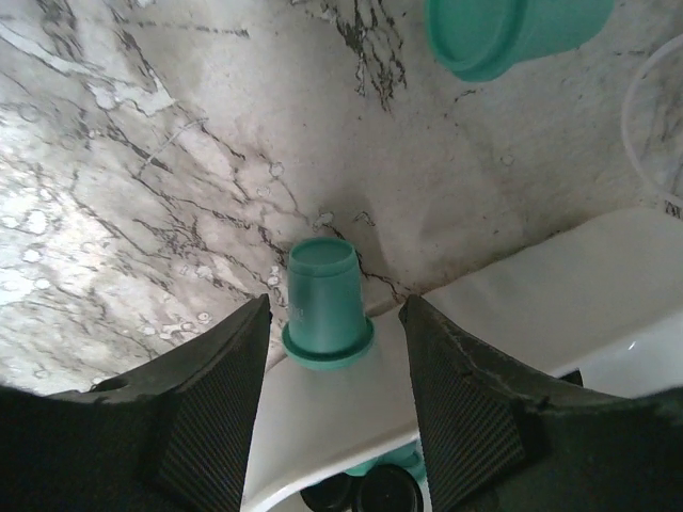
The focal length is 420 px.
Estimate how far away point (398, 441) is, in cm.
13.4
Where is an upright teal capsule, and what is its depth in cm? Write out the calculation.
Pixel: (327, 299)
Opposite edges: (328, 237), (328, 368)
Span in pixels = 368 - 237 = 131 px
True span ~ 4.9 cm
Distance from the camera = focal length * true span / span in pixels = 420 * 4.9 / 131 = 15.7 cm
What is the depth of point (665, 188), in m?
0.192
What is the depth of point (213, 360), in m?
0.089
